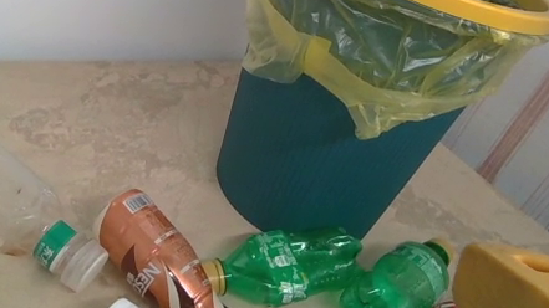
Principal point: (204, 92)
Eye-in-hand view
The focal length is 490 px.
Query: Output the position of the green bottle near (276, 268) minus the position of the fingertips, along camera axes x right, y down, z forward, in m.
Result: (0.065, 0.124, 0.340)
